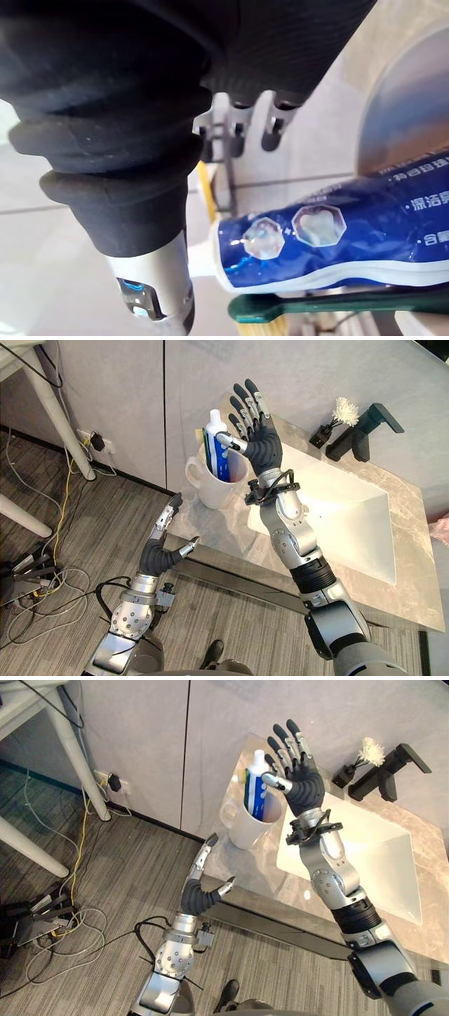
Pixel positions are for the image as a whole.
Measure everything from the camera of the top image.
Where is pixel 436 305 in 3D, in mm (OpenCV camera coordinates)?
(94, 57, 87)

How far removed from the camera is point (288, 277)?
9.3cm

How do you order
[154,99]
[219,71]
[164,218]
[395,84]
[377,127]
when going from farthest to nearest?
[377,127] → [395,84] → [164,218] → [219,71] → [154,99]

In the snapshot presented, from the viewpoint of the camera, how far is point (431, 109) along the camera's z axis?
114mm

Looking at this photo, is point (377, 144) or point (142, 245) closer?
point (142, 245)

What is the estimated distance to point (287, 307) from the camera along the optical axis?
3.89 inches

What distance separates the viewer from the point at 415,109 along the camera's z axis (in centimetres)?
12.0

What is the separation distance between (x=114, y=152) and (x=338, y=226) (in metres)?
0.09

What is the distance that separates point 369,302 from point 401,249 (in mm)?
28

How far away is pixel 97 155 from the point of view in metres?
0.05

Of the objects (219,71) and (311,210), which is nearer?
(219,71)

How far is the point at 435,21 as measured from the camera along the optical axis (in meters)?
0.17

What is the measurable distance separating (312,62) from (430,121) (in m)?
0.10

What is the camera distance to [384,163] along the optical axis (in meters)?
0.17

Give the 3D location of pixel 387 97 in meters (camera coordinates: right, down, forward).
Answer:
(0.106, -0.048, 0.131)

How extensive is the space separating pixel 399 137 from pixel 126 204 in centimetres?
15.7

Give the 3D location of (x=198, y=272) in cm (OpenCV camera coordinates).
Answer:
(-1.4, 6.6, 14.1)

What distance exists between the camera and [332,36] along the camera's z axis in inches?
2.40

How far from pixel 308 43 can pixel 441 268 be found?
0.10m

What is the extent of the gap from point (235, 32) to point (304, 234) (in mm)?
79

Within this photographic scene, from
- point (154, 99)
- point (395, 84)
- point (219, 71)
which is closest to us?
point (154, 99)

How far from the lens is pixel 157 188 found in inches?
2.67
